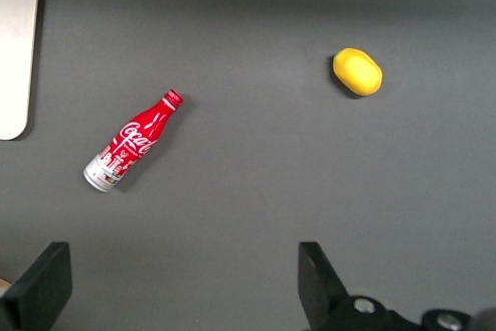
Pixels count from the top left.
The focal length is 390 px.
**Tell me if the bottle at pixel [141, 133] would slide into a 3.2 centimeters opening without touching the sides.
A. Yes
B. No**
B

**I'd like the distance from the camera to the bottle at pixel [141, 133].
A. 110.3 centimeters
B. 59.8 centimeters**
B

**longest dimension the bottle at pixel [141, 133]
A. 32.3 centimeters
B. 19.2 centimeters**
B

